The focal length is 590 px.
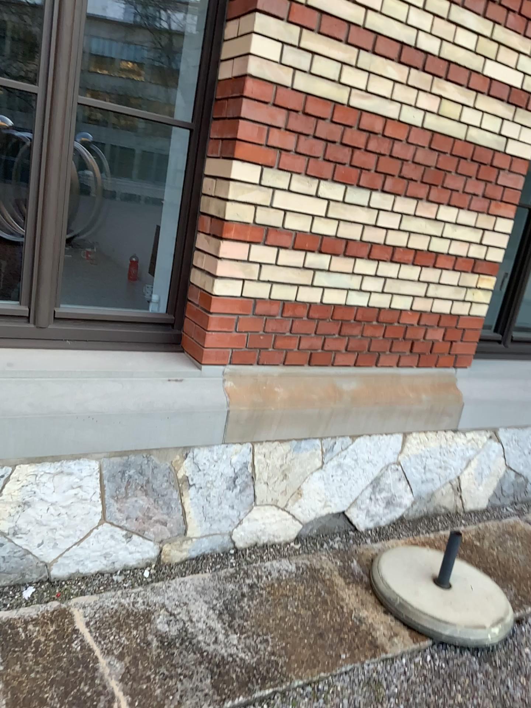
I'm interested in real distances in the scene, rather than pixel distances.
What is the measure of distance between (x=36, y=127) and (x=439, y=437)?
2.32 meters

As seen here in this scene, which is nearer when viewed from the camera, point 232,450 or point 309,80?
point 309,80

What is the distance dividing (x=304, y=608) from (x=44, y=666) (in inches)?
38.0

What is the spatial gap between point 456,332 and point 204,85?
1687 mm

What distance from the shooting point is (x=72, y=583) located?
7.21ft

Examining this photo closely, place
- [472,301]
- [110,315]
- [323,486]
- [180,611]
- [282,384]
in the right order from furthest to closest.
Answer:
[472,301] → [323,486] → [282,384] → [110,315] → [180,611]

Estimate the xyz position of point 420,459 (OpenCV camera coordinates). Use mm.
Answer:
(800, 579, 3012)

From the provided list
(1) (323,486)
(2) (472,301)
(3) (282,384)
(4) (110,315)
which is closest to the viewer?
(4) (110,315)

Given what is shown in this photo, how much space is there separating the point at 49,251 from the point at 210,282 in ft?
1.97

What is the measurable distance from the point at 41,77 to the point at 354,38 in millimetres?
1147

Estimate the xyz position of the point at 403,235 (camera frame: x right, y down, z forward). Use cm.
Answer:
(62, -49, 261)

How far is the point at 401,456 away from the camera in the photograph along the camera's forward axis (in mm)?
2926

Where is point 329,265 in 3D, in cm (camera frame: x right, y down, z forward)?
(27, -34, 246)

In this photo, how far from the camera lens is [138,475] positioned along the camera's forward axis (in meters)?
2.24

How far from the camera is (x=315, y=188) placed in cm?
231

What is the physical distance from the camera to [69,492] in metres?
2.11

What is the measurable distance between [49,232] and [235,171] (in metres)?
0.71

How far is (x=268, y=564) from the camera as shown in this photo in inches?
100

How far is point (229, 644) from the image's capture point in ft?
6.72

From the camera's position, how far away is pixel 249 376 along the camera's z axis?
244cm

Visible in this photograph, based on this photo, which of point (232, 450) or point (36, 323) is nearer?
point (36, 323)

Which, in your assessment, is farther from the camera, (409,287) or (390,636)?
(409,287)

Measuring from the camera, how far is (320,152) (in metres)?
2.28
